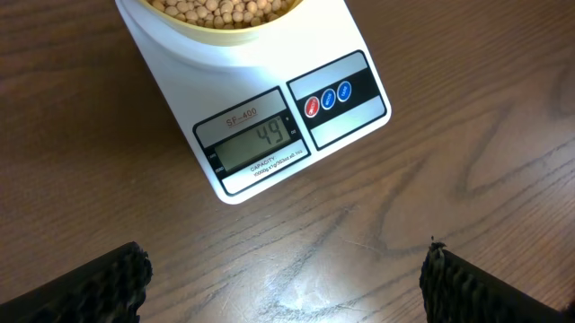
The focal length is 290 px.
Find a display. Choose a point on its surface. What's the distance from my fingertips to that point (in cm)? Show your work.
Where the fingertips would meet: pixel (287, 265), depth ≈ 9.5 cm
Display: pixel (250, 144), depth ≈ 20.4 cm
Forward = object depth - fingertip depth = 20.4 - 9.5 = 10.9 cm
Right of the fingertips ≈ -2.7 cm
Down from the fingertips ≈ -4.6 cm
Total distance = sqrt(forward^2 + right^2 + down^2) = sqrt(10.9^2 + (-2.7)^2 + (-4.6)^2) = 12.1 cm
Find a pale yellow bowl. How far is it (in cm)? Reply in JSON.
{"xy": [220, 37], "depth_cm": 16.4}
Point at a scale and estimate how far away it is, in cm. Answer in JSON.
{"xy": [276, 99], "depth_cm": 20.7}
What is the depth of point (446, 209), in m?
0.256
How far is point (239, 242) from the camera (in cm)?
21.6
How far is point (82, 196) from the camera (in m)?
0.196
